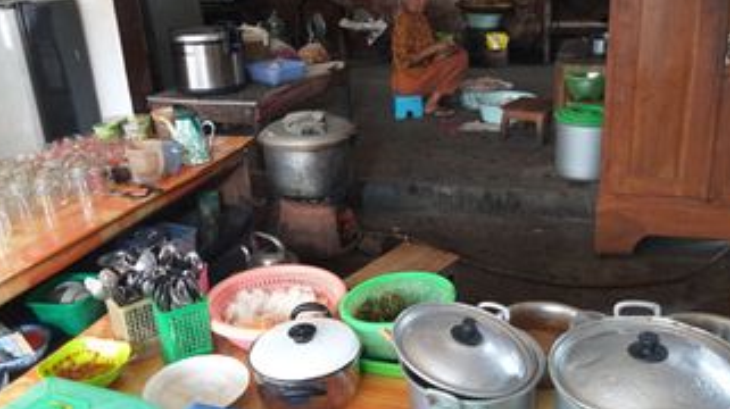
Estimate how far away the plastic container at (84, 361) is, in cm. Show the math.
Edges: (37, 369), (132, 350)
Real size ~ 23.5 cm
Apparent size = sqrt((132 - 37)**2 + (369 - 350)**2) = 97 px
Focal length ~ 700 px
Depth = focal length * real size / apparent size = 700 * 23.5 / 97 = 169.6 cm
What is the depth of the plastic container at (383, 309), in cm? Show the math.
Edges: (443, 275), (363, 356)
Real size ~ 28.4 cm
Apparent size = sqrt((443 - 363)**2 + (356 - 275)**2) = 114 px
Depth = focal length * real size / apparent size = 700 * 28.4 / 114 = 174.4 cm
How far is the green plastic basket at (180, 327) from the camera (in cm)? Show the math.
Edges: (180, 306), (188, 357)
Real size ~ 12.4 cm
Apparent size = sqrt((188 - 180)**2 + (357 - 306)**2) = 52 px
Depth = focal length * real size / apparent size = 700 * 12.4 / 52 = 166.9 cm
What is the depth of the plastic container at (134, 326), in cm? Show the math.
Edges: (141, 299), (141, 355)
Real size ~ 14.0 cm
Apparent size = 355 - 299 = 56 px
Depth = focal length * real size / apparent size = 700 * 14.0 / 56 = 175.0 cm
